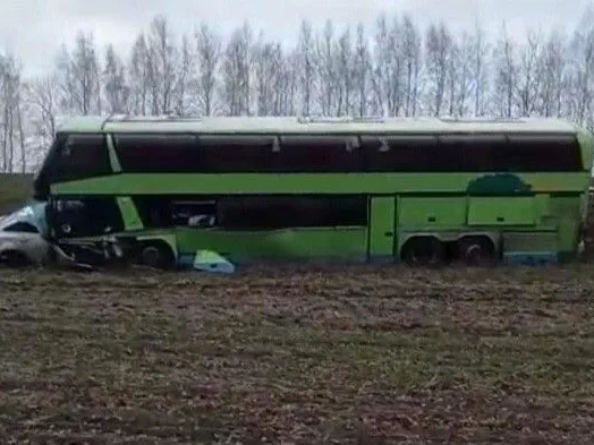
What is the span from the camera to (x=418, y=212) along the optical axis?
1980 centimetres

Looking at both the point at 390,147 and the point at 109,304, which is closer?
the point at 109,304

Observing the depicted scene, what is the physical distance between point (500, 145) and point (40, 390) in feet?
44.3

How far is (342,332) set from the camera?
11755mm

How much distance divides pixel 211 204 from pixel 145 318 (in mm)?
7157

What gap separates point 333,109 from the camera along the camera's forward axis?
53772 millimetres

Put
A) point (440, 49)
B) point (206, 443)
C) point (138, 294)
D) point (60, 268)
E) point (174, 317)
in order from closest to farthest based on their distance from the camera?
point (206, 443) < point (174, 317) < point (138, 294) < point (60, 268) < point (440, 49)

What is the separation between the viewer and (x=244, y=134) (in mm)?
19865

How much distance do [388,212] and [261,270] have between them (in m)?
2.94

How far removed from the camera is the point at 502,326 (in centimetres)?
1225

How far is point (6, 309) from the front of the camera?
13.5 m

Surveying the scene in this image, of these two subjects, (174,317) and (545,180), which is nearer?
(174,317)

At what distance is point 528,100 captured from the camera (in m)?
49.8

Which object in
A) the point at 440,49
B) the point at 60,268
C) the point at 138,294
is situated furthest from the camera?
the point at 440,49

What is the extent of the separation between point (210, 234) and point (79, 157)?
3128 mm

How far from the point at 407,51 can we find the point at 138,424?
1904 inches

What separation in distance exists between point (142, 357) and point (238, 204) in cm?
979

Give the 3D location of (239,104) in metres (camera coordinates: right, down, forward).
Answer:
(-3.29, -6.77, 54.14)

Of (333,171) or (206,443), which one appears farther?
(333,171)

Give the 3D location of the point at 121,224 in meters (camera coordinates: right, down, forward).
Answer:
(-3.65, 0.05, 19.67)

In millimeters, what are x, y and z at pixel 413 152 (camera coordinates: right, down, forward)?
(2439, -1476, 19770)

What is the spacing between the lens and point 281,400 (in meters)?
8.13

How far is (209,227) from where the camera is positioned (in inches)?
779
